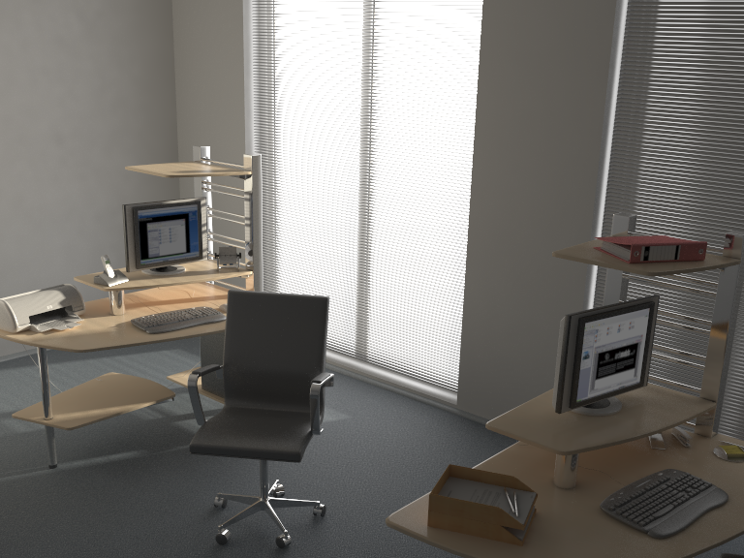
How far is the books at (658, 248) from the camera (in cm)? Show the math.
Endpoints: (601, 248), (707, 248)
True size ≈ 39.9 cm
Size in the image = 707 − 601 = 106 px
Focal length ≈ 860 px
Depth = focal length × true size ÷ size in the image = 860 × 39.9 ÷ 106 = 323.7 cm
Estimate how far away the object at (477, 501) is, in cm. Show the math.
Endpoints: (430, 492), (532, 511)
True size ≈ 33.2 cm
Size in the image = √((532 − 430)² + (511 − 492)²) = 104 px
Depth = focal length × true size ÷ size in the image = 860 × 33.2 ÷ 104 = 274.5 cm
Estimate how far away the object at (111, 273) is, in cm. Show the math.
Endpoints: (95, 279), (128, 279)
True size ≈ 18.5 cm
Size in the image = 128 − 95 = 33 px
Depth = focal length × true size ÷ size in the image = 860 × 18.5 ÷ 33 = 482.1 cm
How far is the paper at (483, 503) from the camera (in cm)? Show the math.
Endpoints: (431, 492), (532, 511)
True size ≈ 33.2 cm
Size in the image = √((532 − 431)² + (511 − 492)²) = 103 px
Depth = focal length × true size ÷ size in the image = 860 × 33.2 ÷ 103 = 277.2 cm
